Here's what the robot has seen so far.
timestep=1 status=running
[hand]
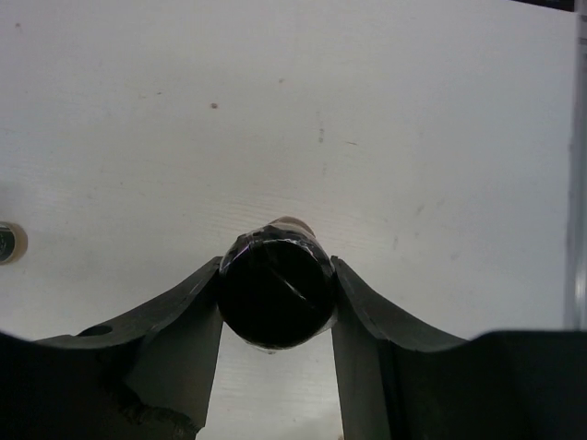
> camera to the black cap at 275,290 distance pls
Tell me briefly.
119 millimetres, roughly.
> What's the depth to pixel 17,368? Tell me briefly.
Roughly 40 millimetres from the viewpoint.
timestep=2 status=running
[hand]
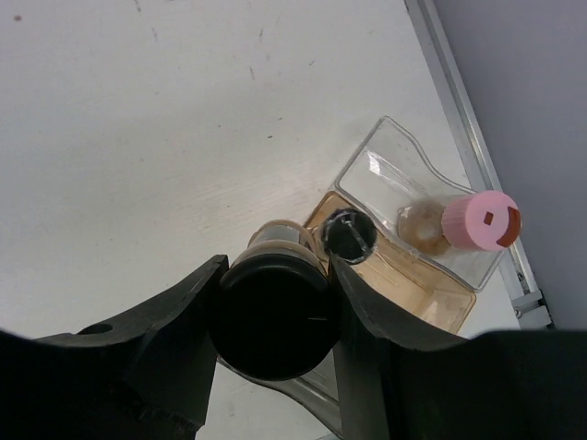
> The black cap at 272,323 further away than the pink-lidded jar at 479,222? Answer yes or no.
no
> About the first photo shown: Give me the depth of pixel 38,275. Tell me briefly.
It's roughly 342 millimetres from the lens.
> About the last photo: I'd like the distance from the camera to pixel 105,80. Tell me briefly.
354 millimetres.
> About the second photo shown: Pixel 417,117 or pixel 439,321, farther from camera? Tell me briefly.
My answer is pixel 417,117.
